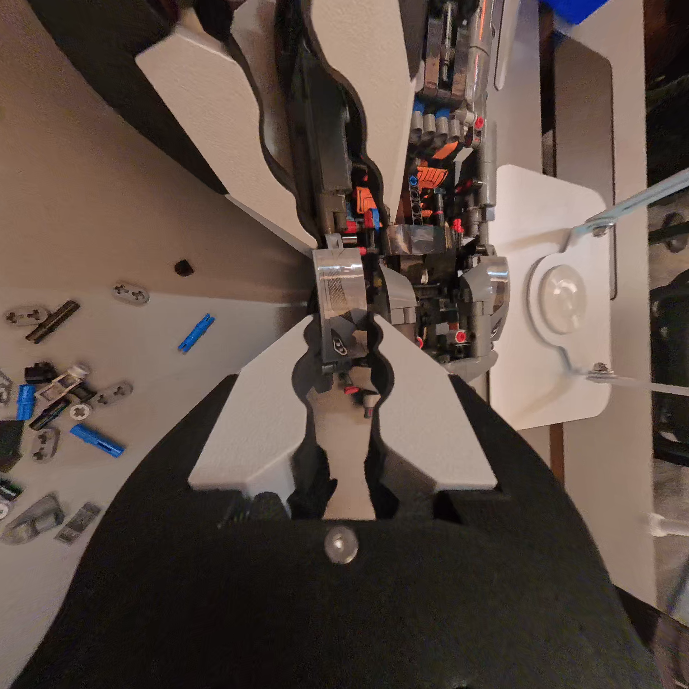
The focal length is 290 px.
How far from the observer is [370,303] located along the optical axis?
159 mm

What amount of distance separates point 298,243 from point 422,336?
0.09 metres

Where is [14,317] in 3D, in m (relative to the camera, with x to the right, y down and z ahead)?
(-0.151, -0.012, 0.132)

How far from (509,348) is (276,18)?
0.28m

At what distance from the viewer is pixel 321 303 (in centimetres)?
13.9

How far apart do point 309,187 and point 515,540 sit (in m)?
0.17

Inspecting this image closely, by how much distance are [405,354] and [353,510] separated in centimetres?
14.4

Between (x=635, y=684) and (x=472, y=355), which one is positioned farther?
(x=472, y=355)

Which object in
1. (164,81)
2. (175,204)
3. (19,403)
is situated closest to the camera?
(164,81)

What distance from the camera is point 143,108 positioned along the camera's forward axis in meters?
0.09

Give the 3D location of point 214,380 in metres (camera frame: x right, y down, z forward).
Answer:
(-0.074, 0.020, 0.164)

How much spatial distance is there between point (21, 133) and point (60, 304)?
8.0 cm

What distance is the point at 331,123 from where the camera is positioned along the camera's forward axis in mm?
139

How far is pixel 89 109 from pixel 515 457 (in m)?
0.23

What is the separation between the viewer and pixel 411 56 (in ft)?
0.30

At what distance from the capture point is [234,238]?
0.553 ft

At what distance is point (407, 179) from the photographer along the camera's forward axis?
0.17m

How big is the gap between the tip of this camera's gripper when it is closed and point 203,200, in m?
0.10

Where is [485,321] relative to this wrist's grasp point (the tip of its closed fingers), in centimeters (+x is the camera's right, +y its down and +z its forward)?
(8.2, 0.1, 1.7)

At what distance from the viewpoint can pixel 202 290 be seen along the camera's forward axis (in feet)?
0.53

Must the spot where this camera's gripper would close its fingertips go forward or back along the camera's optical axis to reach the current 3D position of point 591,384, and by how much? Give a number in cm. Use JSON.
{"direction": "forward", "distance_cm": 13.6}

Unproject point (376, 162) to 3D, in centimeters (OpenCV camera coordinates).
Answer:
(1.3, -7.4, 11.7)

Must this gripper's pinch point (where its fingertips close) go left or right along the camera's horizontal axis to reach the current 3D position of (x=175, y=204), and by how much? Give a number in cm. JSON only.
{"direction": "left", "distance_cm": 9.3}

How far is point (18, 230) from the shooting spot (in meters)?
0.13

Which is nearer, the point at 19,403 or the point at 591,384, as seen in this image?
the point at 19,403

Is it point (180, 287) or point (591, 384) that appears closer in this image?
point (180, 287)

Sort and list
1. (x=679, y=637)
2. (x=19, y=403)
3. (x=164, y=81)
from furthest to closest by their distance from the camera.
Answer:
1. (x=679, y=637)
2. (x=19, y=403)
3. (x=164, y=81)
